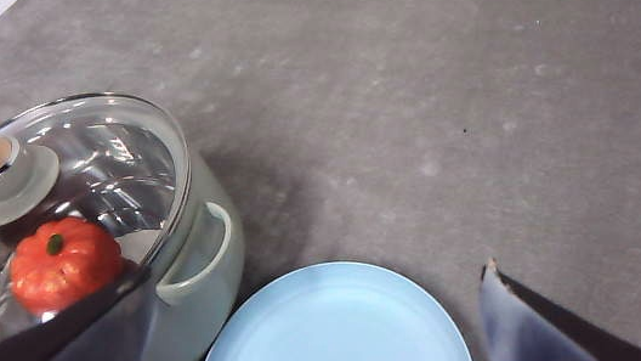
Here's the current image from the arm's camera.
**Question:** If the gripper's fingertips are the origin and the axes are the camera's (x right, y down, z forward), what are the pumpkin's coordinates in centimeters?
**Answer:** [-18.3, 3.8, 26.7]

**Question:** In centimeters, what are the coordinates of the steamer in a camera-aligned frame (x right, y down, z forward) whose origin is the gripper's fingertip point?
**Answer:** [-8.4, 5.8, 24.1]

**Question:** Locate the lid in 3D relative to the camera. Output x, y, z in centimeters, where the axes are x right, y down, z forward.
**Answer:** [-18.4, -2.4, 46.9]

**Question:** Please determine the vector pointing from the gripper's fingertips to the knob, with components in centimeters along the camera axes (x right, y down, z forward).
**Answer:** [-19.9, -2.2, 21.9]

